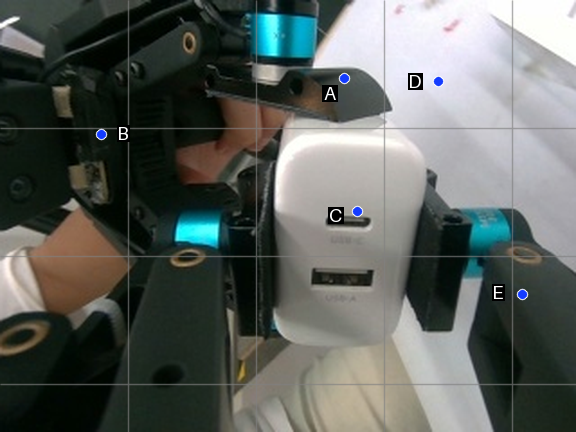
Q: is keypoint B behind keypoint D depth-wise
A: No
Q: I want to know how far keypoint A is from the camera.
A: Its depth is about 8.5 centimeters.
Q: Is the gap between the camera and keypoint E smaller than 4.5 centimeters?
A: No
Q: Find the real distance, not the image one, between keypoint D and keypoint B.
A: Somewhere around 21.2 centimeters.
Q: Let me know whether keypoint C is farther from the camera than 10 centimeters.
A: No
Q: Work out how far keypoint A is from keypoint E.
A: I get 5.5 centimeters.
